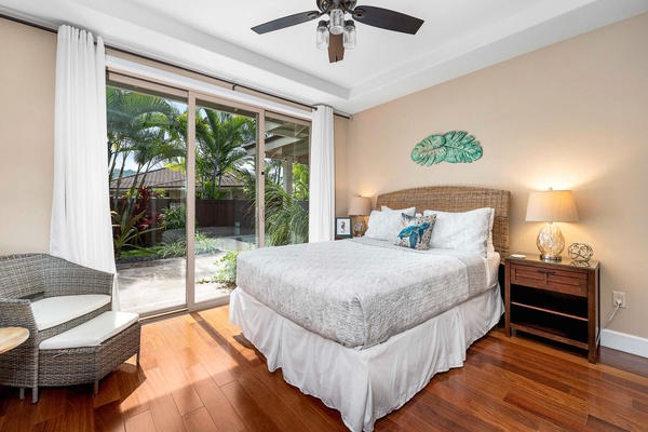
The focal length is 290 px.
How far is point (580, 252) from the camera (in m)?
2.469
